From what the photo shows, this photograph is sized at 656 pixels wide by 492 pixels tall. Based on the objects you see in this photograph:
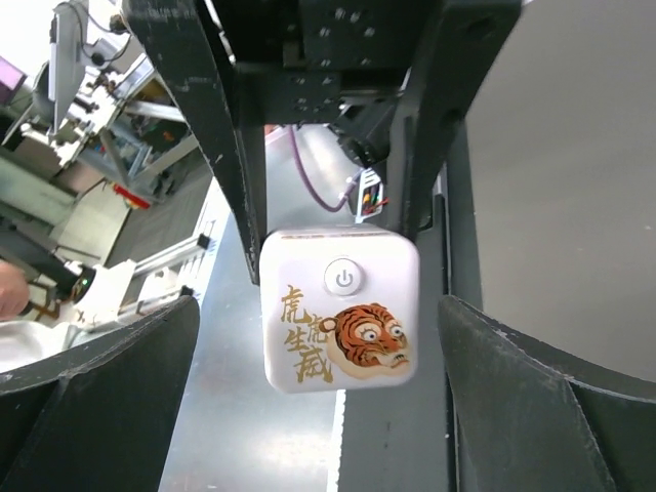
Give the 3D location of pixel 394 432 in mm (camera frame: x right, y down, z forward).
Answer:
(64, 176, 385)

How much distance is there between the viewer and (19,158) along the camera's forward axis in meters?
3.99

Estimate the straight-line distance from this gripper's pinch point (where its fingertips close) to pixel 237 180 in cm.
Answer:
5.5

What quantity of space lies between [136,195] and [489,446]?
397.7cm

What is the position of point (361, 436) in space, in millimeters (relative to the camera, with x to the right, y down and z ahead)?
(34, 189, 404)

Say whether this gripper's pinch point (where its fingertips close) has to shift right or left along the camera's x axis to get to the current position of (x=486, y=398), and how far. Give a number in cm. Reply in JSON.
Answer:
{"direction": "right", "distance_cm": 4.5}

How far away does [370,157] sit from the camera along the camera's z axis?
1.529 feet

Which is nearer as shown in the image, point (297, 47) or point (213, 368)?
point (297, 47)

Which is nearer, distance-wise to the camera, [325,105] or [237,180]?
[237,180]

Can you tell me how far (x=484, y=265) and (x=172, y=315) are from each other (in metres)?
0.36

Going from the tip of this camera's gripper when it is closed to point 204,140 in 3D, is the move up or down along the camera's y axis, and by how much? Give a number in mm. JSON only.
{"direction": "up", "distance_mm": 58}

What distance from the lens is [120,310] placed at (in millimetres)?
907

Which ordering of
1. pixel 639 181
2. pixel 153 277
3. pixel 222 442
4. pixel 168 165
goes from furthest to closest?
pixel 168 165 → pixel 153 277 → pixel 222 442 → pixel 639 181

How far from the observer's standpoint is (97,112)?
9.474ft

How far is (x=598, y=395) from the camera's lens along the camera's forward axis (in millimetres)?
64

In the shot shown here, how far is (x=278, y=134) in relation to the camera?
0.88 meters

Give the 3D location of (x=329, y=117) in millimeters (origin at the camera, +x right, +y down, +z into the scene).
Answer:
(1, -63, 191)

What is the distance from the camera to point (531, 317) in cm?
35.8

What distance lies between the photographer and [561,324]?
34.0 cm

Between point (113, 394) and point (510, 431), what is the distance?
9.0cm

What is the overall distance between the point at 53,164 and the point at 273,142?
167.95 inches

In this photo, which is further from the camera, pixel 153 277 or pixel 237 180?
pixel 153 277

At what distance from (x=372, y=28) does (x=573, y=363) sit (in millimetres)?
110

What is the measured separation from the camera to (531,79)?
19.43 inches

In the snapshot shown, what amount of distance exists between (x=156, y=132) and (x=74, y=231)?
1.59 m

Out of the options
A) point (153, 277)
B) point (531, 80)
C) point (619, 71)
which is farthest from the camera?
point (153, 277)

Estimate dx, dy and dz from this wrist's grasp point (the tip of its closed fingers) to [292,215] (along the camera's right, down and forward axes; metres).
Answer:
(-0.057, -0.078, 0.539)
